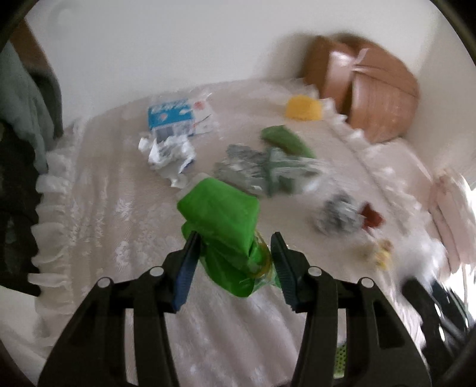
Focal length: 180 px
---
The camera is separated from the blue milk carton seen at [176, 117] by 270 millimeters.
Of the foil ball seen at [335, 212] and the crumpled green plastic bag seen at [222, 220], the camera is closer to the crumpled green plastic bag.
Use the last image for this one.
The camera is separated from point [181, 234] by 216 millimeters.
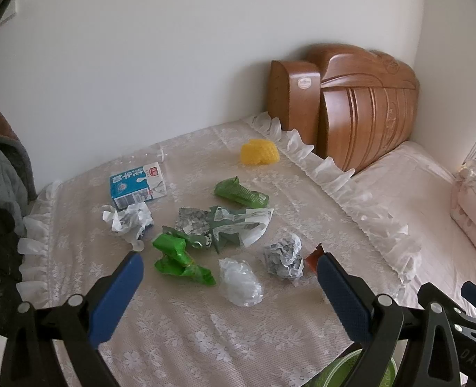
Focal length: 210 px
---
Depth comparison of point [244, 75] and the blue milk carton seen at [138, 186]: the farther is point [244, 75].
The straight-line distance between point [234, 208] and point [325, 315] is 238 millimeters.
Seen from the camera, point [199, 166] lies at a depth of 463 millimeters.
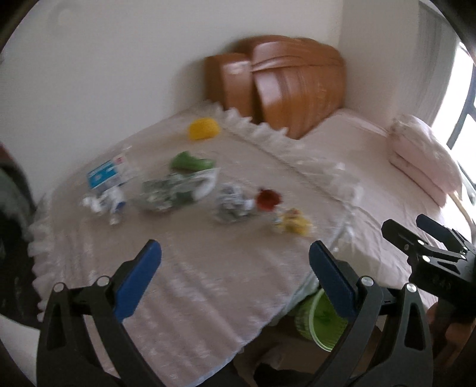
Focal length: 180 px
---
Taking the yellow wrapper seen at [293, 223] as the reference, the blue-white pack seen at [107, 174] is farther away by 57 millimeters.
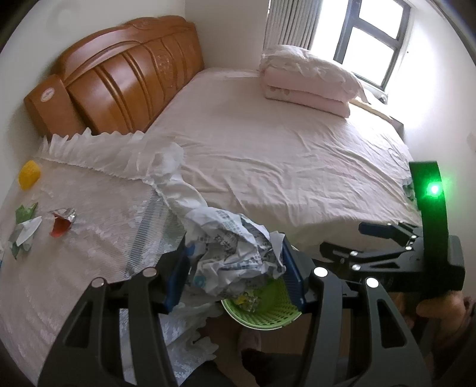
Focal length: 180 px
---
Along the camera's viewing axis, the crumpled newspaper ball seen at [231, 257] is 89 millimeters out.
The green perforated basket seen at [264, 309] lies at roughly 602 millimeters from the camera.
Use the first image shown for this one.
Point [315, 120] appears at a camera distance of 374 millimeters.
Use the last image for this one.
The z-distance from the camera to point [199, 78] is 1201 millimeters.
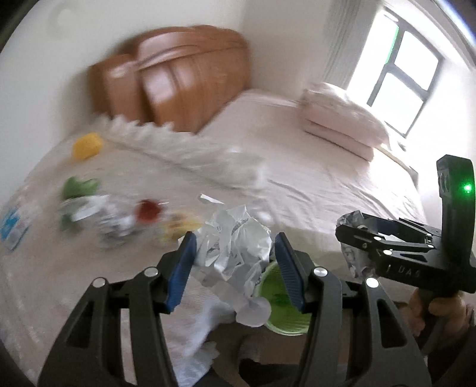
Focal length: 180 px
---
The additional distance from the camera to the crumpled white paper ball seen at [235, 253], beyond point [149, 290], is 52 millimeters.
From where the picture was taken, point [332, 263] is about 640 millimeters away.
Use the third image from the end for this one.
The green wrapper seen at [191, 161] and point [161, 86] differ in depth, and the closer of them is the green wrapper seen at [191, 161].
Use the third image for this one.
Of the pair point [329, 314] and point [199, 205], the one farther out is point [329, 314].
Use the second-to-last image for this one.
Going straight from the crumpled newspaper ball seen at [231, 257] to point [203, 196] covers 542 millimeters.
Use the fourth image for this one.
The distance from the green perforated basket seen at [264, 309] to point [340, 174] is 662 millimeters.
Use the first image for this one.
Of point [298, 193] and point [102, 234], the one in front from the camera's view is point [102, 234].
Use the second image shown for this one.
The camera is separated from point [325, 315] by 247 millimeters.
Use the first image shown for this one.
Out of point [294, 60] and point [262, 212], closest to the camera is point [262, 212].
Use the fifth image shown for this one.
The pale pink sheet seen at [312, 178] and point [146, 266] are 861 millimeters apart.
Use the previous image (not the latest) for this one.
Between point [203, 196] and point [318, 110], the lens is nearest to point [203, 196].
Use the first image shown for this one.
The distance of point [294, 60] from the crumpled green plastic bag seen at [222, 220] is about 572 millimeters.
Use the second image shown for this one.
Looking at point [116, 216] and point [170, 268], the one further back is point [116, 216].
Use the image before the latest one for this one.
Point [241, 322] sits 381 millimeters from the camera.
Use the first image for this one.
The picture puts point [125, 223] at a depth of 214 millimeters.
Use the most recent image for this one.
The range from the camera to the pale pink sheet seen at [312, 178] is 878 millimeters.
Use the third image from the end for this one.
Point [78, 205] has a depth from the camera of 323 millimeters.
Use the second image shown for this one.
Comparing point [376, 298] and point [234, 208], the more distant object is point [234, 208].
